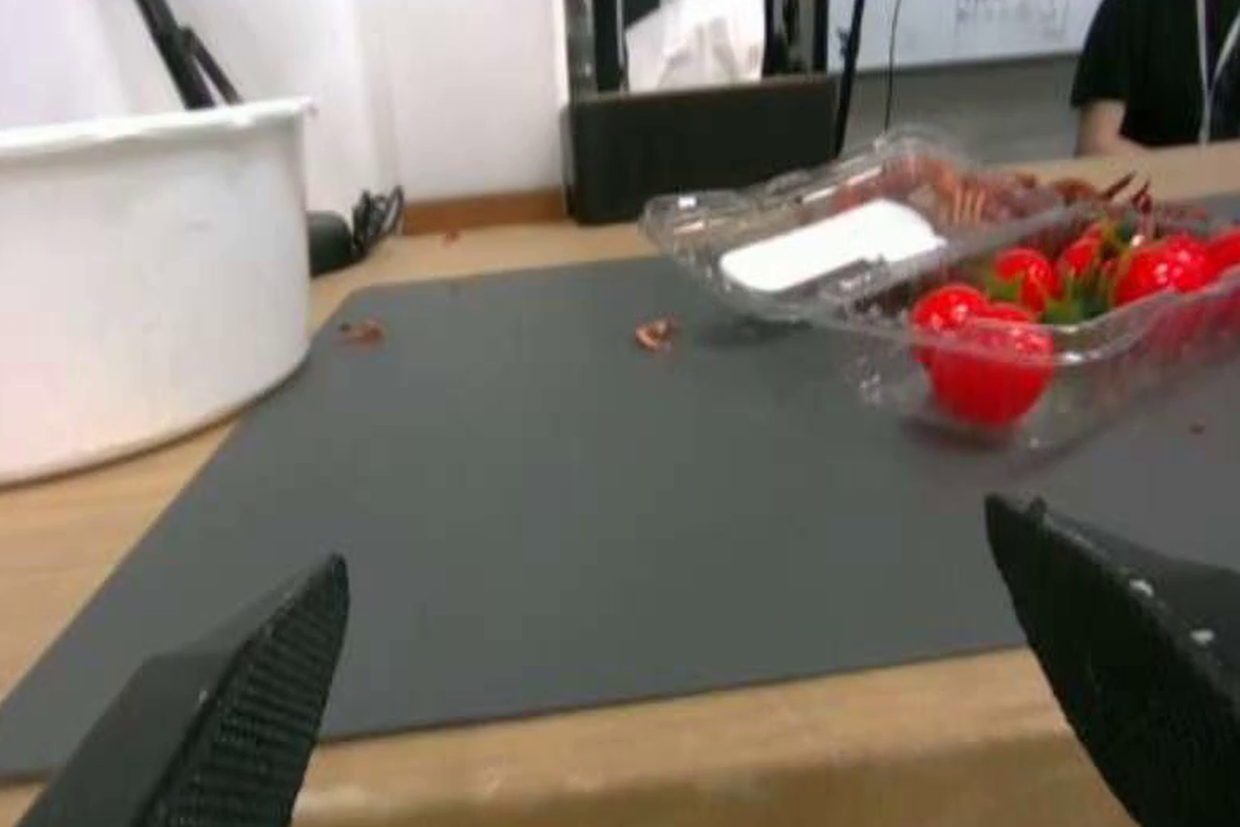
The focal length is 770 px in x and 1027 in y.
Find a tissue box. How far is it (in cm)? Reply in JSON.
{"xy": [631, 146], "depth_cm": 64.6}
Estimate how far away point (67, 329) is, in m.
0.277
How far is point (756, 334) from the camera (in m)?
0.359
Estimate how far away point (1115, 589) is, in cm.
8.9
